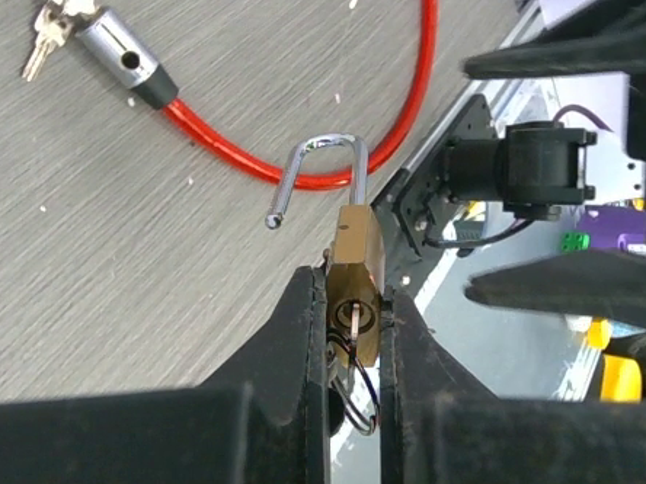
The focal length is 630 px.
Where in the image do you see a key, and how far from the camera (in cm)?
(360, 319), 13.2 cm

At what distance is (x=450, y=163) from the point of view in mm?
613

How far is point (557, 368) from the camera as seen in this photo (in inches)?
36.11

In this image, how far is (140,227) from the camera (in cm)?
39.1

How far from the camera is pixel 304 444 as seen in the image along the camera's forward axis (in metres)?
0.065

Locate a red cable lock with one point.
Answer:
(428,26)

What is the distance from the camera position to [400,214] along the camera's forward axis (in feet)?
1.874

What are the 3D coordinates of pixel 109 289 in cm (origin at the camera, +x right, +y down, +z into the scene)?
(-12.3, 2.8, 38.0)

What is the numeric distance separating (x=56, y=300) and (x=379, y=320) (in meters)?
0.275

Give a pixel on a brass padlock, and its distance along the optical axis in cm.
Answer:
[354,256], 13.5 cm

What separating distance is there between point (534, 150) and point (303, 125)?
0.675 feet

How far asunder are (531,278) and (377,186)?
37.3 centimetres

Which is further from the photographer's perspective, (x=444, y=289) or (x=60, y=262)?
(x=444, y=289)

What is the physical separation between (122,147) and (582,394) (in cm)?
87.8

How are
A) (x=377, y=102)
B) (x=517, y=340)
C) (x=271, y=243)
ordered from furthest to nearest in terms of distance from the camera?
(x=517, y=340) → (x=377, y=102) → (x=271, y=243)

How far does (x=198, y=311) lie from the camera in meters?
0.428

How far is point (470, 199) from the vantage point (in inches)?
24.34

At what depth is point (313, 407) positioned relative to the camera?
0.077 metres

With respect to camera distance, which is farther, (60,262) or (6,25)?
(60,262)

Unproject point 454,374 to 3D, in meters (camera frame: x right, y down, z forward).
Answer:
(0.019, 0.019, 0.088)
